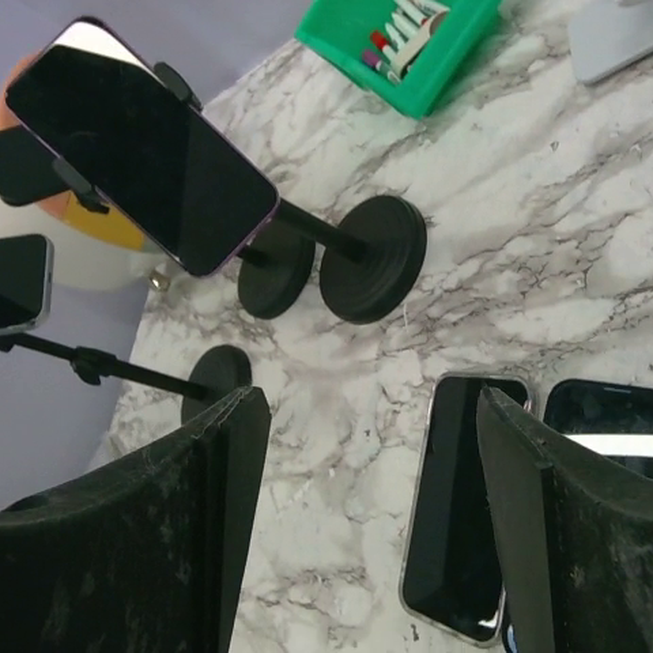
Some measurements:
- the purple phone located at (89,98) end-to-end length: 14.8cm
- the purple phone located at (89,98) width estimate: 6.9cm
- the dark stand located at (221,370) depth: 54.4cm
